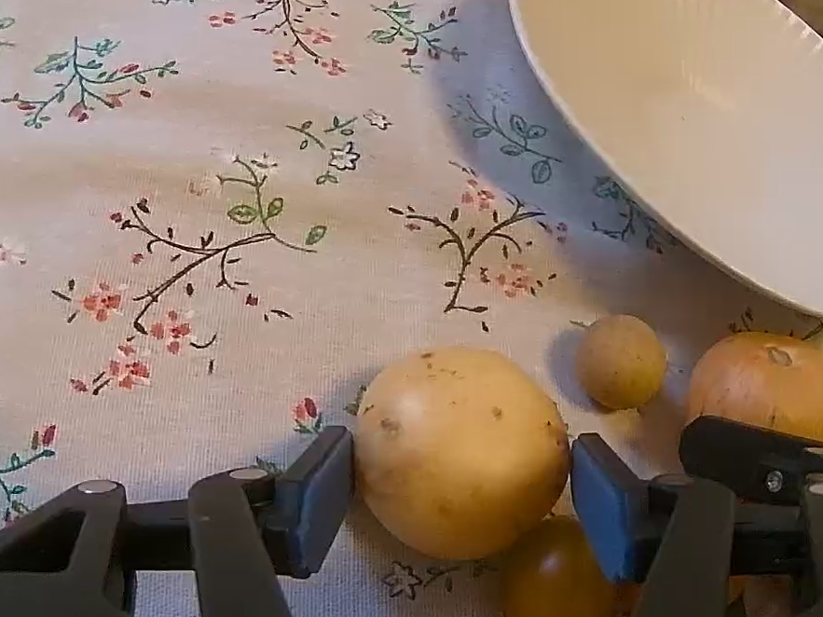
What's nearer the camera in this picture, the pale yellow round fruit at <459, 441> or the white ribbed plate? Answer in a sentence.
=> When the pale yellow round fruit at <459, 441> and the white ribbed plate are compared by distance to the camera, the closer is the pale yellow round fruit.
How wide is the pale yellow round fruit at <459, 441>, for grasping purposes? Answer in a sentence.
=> To fit around the pale yellow round fruit at <459, 441>, the fingers should spread 5 centimeters.
